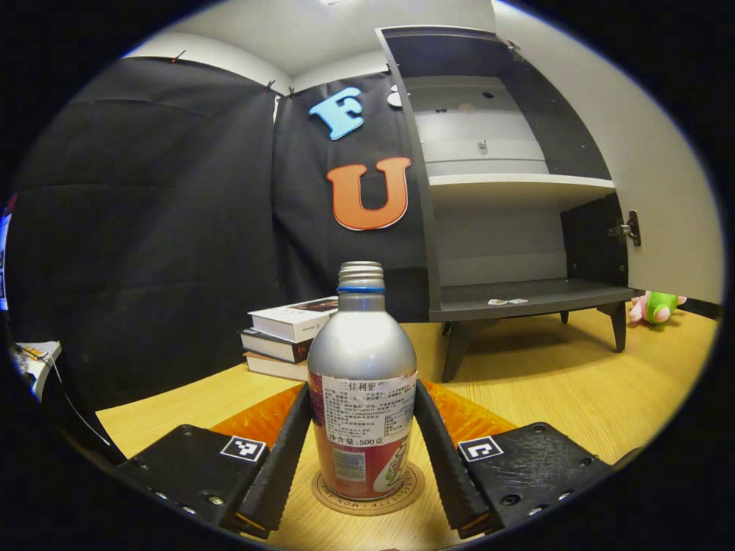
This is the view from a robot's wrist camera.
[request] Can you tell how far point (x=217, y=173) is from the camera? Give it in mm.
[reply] It's about 698 millimeters away.
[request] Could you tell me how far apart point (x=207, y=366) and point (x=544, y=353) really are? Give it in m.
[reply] 0.940 meters
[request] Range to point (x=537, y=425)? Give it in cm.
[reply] I'd say 6.5 centimeters.
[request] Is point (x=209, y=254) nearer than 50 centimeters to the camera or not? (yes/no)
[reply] No.
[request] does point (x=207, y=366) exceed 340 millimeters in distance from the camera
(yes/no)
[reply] Yes.
